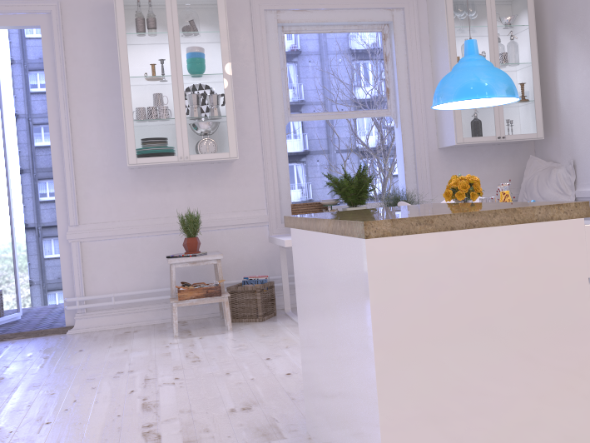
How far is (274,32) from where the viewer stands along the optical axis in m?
6.15

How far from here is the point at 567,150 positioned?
6066 mm

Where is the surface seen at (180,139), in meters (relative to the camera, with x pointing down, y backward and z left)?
(-0.62, -5.60, 0.86)

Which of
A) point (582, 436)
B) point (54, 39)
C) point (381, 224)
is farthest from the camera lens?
point (54, 39)

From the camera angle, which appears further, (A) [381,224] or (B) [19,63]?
(B) [19,63]

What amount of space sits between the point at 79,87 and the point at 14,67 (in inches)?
140

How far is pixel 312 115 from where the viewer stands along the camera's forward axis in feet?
20.8

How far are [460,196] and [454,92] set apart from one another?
63 cm

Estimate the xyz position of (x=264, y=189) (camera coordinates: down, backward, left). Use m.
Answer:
(-0.27, -6.13, 0.25)

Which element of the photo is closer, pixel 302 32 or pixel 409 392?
pixel 409 392

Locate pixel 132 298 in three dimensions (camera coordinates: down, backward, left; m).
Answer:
(0.61, -5.95, 1.28)

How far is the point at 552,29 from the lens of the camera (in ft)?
20.1

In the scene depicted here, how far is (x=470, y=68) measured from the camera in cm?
443

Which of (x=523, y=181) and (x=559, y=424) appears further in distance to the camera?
(x=523, y=181)

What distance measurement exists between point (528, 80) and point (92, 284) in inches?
155

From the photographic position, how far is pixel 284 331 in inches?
200

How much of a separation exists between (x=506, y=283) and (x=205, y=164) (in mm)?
4330

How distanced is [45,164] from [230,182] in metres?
3.83

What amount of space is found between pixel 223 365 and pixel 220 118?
2.16m

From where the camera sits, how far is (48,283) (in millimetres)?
9042

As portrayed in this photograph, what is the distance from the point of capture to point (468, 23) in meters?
6.02

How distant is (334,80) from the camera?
6.37 metres

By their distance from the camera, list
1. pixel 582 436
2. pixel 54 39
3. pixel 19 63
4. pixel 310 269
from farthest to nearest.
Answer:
pixel 19 63 → pixel 54 39 → pixel 310 269 → pixel 582 436
